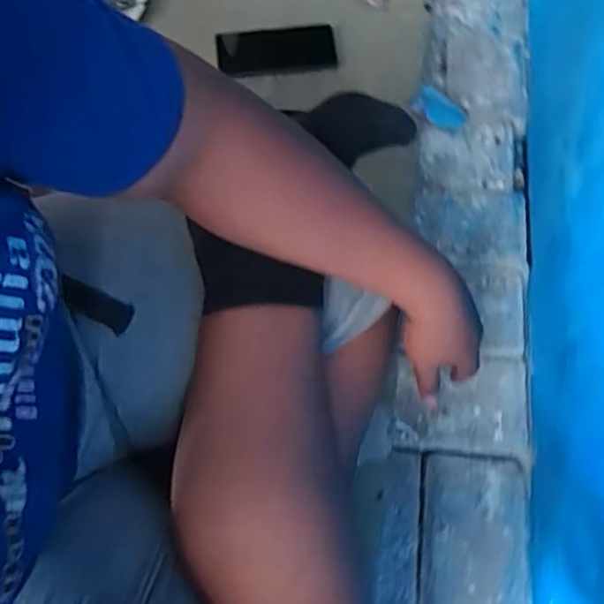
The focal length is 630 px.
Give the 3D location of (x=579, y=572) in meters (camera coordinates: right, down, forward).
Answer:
(0.225, 0.219, 0.513)

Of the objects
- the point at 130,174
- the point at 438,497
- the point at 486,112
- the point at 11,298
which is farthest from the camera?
the point at 486,112

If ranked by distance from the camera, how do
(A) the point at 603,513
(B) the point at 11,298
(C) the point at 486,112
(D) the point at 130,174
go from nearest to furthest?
(B) the point at 11,298, (D) the point at 130,174, (A) the point at 603,513, (C) the point at 486,112

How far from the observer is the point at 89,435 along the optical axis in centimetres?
50.6

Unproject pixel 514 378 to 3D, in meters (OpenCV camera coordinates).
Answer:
(0.237, 0.085, 0.706)

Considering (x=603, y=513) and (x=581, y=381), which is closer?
(x=603, y=513)

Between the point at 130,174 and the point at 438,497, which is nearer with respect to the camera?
the point at 130,174

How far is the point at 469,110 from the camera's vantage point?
0.84 metres

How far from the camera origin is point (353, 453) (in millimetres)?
629

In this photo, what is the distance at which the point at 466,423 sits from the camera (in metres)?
0.70

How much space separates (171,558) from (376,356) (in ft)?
0.96

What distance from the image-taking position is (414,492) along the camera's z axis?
68.1 centimetres

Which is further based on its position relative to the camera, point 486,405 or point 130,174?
point 486,405

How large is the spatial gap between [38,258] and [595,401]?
1.523 feet

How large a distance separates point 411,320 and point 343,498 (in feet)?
0.61

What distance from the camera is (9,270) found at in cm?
33.3

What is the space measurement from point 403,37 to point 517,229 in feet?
1.09

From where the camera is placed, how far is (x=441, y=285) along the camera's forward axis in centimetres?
53.3

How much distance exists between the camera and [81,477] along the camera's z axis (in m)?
0.50

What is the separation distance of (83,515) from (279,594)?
163 mm

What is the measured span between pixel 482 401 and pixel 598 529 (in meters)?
0.21

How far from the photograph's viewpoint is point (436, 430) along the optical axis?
0.69 m

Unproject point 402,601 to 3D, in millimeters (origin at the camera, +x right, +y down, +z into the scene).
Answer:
(100, 300, 634)
